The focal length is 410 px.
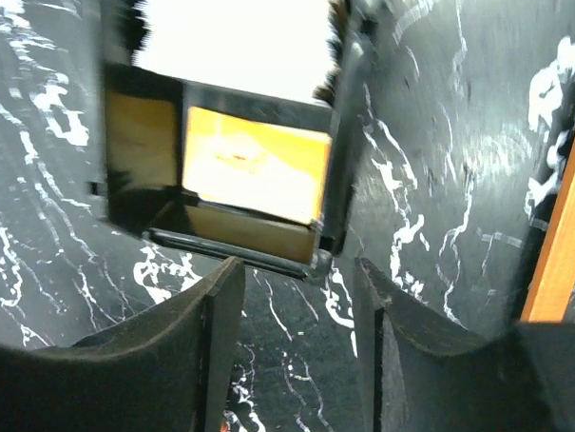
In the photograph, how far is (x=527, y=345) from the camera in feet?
0.11

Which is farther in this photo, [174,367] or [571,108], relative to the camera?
[571,108]

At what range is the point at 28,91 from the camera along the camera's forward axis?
0.28 meters

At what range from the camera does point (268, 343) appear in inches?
12.54

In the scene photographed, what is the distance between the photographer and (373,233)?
0.854ft

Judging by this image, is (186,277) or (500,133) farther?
(186,277)

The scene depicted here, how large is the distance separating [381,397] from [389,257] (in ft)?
0.61

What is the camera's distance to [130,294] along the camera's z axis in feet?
1.09

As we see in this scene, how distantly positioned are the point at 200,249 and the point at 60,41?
0.15 metres

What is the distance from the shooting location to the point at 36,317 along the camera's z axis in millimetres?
369

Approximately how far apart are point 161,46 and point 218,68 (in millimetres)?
28

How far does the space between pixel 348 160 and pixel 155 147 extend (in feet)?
0.39

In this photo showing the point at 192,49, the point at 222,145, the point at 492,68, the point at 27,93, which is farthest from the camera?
the point at 27,93

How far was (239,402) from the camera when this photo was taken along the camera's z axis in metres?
0.35

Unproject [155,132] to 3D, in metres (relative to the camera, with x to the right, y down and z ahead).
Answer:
(-0.072, -0.045, 0.230)

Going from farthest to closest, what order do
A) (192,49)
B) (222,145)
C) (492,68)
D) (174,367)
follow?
(222,145) → (492,68) → (192,49) → (174,367)

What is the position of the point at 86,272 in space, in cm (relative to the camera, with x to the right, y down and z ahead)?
(-15.8, 4.4, 33.4)

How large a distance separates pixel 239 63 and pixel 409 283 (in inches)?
6.84

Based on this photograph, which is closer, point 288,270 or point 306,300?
point 288,270

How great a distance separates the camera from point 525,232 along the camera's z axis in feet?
0.77

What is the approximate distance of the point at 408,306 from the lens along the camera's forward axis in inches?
3.66

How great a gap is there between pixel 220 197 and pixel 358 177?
3.61 inches

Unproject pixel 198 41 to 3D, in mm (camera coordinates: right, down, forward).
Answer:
(-39, -76, 182)
